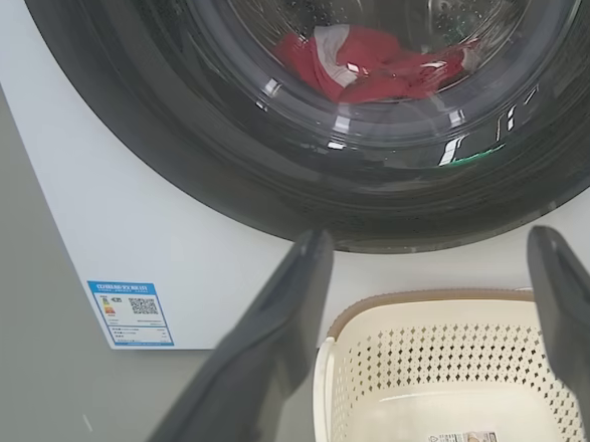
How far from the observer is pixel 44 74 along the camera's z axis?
42.8 centimetres

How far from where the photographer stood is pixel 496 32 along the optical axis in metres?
0.397

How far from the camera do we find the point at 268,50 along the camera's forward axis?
451 millimetres

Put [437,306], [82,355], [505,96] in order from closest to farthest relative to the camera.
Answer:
[505,96], [437,306], [82,355]

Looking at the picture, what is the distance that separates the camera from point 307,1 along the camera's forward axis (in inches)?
17.58

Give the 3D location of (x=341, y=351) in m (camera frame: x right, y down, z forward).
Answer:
(0.048, 0.131, 0.518)

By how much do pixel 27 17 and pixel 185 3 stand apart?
0.372ft

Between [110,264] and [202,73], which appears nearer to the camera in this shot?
[202,73]

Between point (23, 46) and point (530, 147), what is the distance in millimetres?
400

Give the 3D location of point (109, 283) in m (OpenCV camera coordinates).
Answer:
(-0.190, 0.064, 0.595)

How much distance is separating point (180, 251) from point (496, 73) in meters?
0.358

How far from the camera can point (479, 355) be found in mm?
569

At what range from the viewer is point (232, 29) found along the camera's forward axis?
1.370 ft

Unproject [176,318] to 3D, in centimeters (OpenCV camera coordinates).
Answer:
(-12.8, 10.9, 62.5)

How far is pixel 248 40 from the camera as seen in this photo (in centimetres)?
43.3

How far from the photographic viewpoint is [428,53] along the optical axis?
1.466 ft

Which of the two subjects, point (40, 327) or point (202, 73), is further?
point (40, 327)

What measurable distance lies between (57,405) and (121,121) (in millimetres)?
394

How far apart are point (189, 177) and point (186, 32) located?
114mm

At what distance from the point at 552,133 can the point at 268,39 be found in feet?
0.873

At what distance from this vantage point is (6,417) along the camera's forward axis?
64.7 cm

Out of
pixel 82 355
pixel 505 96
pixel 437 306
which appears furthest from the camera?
pixel 82 355

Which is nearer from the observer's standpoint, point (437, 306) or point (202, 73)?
point (202, 73)
